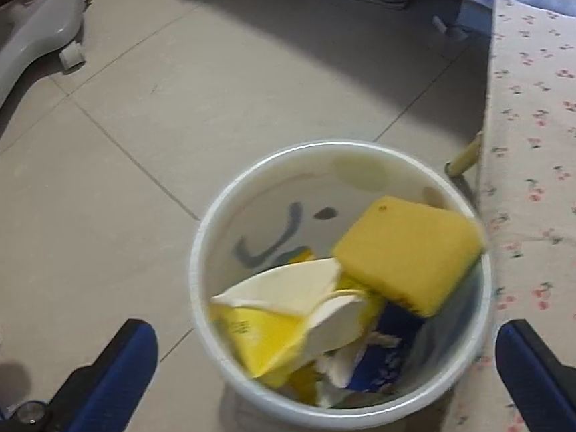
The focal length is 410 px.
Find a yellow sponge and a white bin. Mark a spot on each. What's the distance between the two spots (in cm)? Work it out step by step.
Yellow sponge: pixel (410, 251), depth ≈ 23.2 cm
White bin: pixel (299, 197), depth ≈ 31.9 cm
Gap in the image plane ≈ 7.7 cm
Depth gap = 31.9 - 23.2 = 8.7 cm
Distance = √(gap in the image plane² + depth gap²) = √(7.7² + 8.7²) = 11.6 cm
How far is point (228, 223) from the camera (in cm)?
26.9
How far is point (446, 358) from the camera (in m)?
0.222
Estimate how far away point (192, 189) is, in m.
0.624
